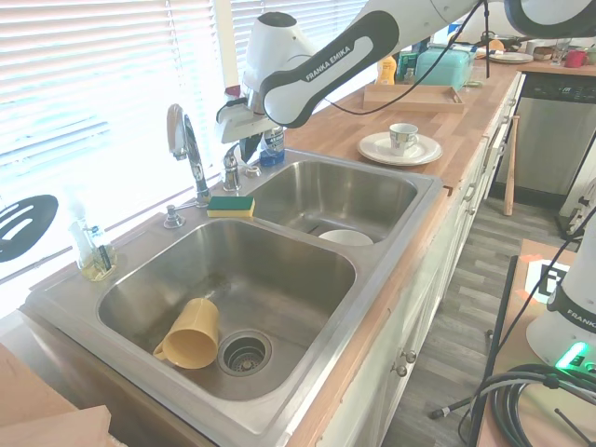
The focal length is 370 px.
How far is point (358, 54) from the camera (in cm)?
54.0
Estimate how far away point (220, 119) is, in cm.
73.8
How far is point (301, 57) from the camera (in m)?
0.654
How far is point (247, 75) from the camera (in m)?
0.711
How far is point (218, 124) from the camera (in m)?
0.749
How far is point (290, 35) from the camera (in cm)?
64.2
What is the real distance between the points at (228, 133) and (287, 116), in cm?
18.9
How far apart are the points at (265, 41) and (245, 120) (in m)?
0.174
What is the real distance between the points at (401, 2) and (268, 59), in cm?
25.2
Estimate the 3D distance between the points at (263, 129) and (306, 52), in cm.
22.0
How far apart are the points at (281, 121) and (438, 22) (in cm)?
27.7
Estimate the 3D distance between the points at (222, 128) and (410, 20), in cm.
39.9
